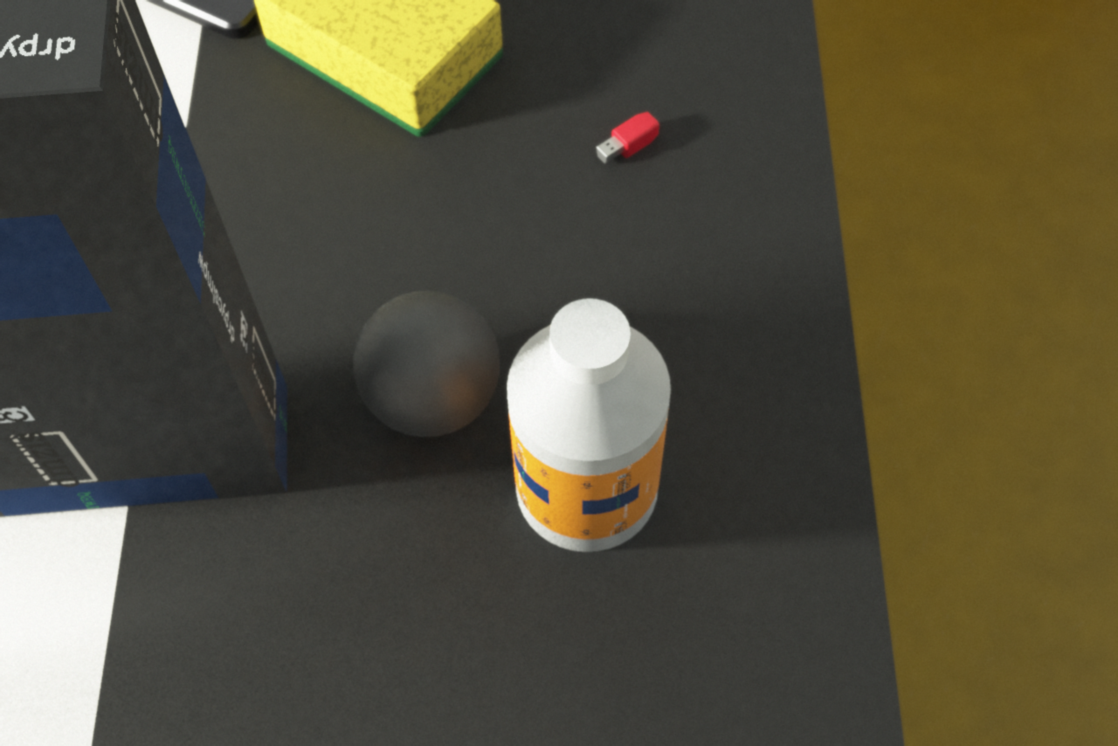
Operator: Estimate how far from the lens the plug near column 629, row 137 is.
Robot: 720 mm
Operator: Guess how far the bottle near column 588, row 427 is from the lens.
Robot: 533 mm
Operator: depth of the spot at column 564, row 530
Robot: 608 mm
